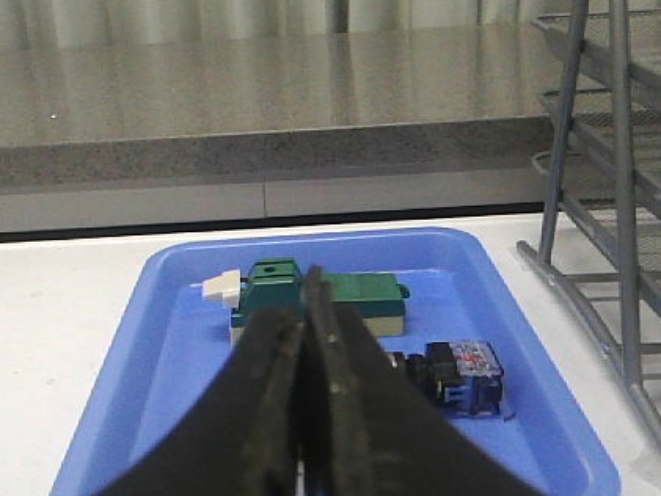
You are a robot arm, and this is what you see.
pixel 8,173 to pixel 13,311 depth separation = 10.0 cm.
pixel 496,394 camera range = 44.7 cm.
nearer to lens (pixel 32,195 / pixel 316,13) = Pixel 32,195.
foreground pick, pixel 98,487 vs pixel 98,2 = Pixel 98,487.
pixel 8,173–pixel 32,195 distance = 2.9 cm.
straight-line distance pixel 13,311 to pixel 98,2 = 75.9 cm.
